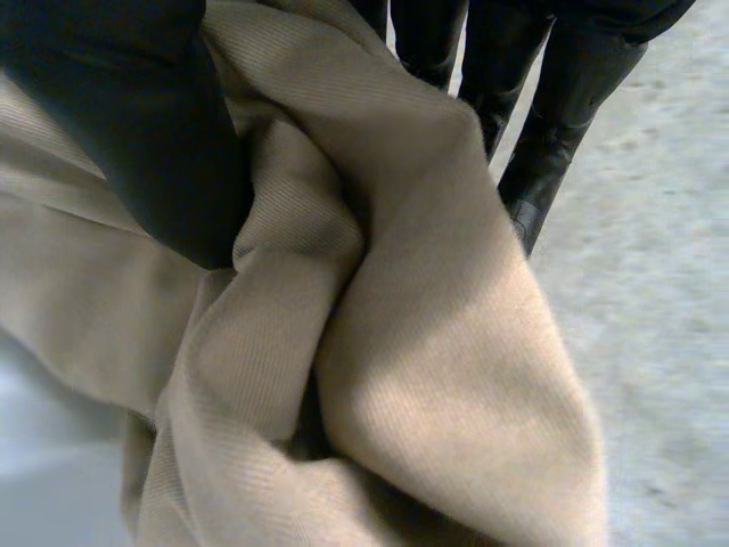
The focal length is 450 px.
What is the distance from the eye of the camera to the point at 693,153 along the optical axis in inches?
19.88

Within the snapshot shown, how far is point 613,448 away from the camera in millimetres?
497

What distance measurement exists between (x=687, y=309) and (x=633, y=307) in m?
0.051

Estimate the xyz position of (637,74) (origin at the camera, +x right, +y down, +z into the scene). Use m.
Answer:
(0.337, -0.238, 0.541)

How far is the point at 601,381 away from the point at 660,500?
0.432 ft

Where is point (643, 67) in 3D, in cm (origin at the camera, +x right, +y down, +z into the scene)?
(34.3, -24.6, 54.0)

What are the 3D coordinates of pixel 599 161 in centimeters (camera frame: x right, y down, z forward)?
(29.2, -13.3, 54.4)

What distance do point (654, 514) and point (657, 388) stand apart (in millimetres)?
133

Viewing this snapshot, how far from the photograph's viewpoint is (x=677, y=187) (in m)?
0.507

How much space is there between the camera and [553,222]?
0.557 meters

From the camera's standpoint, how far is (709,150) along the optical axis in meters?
0.499

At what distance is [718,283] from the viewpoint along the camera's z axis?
1.572ft

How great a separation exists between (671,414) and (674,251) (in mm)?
179

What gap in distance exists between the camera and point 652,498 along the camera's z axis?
0.478m

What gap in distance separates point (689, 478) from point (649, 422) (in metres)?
0.062

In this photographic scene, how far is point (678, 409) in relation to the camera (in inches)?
18.84

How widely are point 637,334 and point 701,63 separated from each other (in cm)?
32.3

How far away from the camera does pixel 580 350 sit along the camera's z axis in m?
0.525
